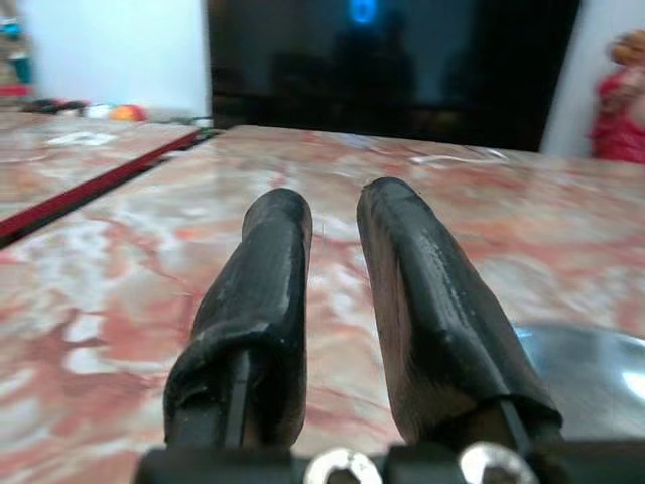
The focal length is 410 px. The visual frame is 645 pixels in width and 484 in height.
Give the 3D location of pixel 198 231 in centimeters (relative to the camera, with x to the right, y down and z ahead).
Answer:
(-13.0, -0.6, 42.6)

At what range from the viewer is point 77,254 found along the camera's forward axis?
36.5 cm

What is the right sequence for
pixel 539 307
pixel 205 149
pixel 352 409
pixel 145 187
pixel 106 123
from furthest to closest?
1. pixel 106 123
2. pixel 205 149
3. pixel 145 187
4. pixel 539 307
5. pixel 352 409

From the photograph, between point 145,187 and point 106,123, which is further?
point 106,123

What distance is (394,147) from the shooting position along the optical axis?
843mm

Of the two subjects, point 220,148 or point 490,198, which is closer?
point 490,198

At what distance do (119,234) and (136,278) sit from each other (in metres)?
0.095

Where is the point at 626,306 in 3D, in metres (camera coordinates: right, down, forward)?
(0.263, 0.060, 0.347)

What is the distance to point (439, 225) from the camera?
0.263 feet

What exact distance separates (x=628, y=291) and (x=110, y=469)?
0.428 m

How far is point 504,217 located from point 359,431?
385 mm

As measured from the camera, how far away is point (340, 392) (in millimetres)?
238

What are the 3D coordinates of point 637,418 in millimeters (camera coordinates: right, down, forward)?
(167, 96, 213)

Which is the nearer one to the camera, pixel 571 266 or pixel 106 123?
pixel 571 266

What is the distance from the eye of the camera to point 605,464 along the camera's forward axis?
0.057 m

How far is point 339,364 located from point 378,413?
1.69 inches

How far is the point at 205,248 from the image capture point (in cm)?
39.4

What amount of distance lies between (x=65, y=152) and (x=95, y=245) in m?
0.415

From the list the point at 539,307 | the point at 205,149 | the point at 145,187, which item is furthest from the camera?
the point at 205,149

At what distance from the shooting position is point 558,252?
16.88 inches

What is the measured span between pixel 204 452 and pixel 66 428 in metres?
0.199

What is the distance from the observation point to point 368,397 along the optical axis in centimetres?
23.7

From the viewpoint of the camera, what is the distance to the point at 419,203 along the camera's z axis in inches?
3.41
